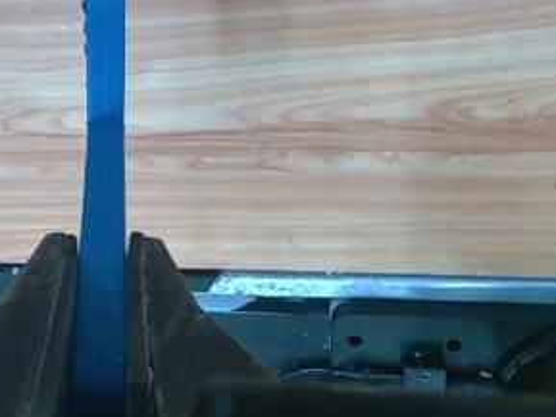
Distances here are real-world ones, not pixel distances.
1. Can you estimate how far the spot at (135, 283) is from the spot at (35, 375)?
around 32 millimetres
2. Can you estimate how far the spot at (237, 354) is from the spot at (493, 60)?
around 254 millimetres
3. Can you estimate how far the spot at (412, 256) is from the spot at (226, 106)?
around 101 millimetres
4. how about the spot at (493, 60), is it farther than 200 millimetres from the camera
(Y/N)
Y
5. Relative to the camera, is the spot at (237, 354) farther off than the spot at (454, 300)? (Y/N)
N
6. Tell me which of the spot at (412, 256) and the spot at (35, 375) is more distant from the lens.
the spot at (412, 256)
